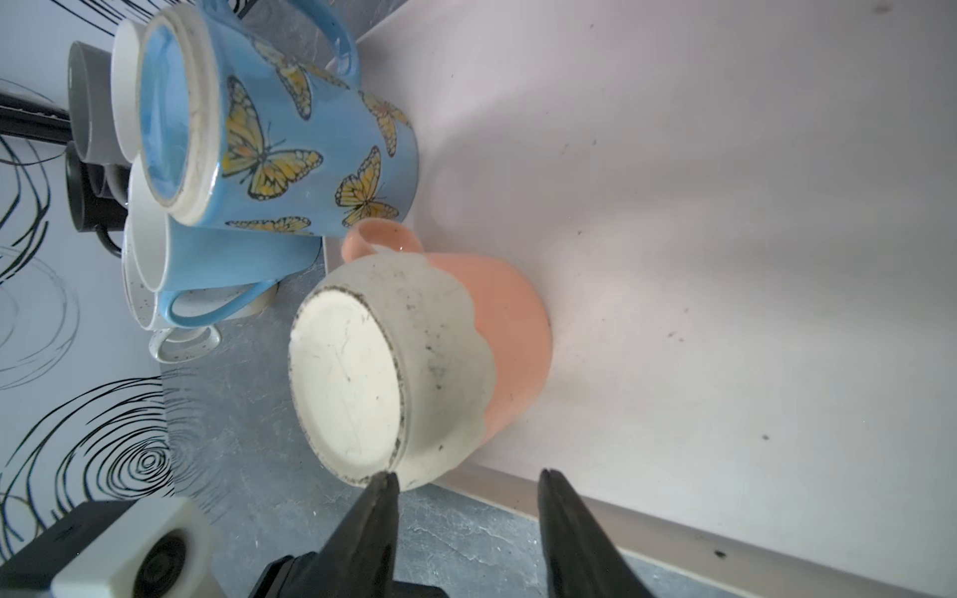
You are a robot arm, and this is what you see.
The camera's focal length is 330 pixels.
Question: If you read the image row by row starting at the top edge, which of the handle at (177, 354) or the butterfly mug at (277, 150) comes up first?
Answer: The butterfly mug

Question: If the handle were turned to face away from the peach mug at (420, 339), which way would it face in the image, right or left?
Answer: Left

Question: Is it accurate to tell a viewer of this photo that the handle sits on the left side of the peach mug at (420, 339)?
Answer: Yes

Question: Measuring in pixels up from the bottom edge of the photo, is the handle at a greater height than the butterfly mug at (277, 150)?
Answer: No

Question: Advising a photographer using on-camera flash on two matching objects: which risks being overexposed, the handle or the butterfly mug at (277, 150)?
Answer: The butterfly mug

